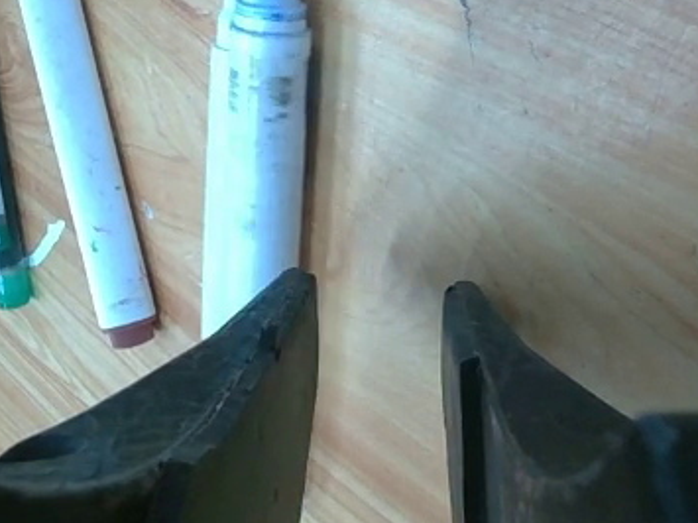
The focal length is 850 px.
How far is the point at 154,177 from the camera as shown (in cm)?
20.0

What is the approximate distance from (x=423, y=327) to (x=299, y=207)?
35 mm

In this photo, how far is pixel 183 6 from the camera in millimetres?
174

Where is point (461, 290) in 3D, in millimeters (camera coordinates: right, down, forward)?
(18, 4, 135)

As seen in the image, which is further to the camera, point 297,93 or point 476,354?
point 297,93

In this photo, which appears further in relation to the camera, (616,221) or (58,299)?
(58,299)

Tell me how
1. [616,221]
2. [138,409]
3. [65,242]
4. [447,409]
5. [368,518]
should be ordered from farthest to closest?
[65,242], [368,518], [447,409], [616,221], [138,409]

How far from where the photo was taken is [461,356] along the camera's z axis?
111 millimetres

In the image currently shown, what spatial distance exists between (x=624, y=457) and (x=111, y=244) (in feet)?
0.59

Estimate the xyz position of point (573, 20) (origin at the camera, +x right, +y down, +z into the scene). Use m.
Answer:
(0.033, -0.036, 0.121)

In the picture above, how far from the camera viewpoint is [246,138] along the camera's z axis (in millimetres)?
159

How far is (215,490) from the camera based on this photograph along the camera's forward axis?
0.08 m

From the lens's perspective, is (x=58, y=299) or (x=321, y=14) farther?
(x=58, y=299)

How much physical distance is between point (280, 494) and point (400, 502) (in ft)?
0.21

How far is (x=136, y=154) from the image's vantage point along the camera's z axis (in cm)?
20.0

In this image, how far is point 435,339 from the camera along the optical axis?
160 mm

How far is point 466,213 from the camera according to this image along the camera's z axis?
146mm

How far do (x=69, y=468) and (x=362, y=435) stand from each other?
11.7 centimetres

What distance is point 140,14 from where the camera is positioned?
0.602ft

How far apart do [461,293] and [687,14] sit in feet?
0.17

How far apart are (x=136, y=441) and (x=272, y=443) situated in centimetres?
3.5

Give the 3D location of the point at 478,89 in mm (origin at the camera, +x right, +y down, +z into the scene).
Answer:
(21, -28, 136)

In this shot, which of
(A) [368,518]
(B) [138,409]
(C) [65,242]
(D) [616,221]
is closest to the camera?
(B) [138,409]
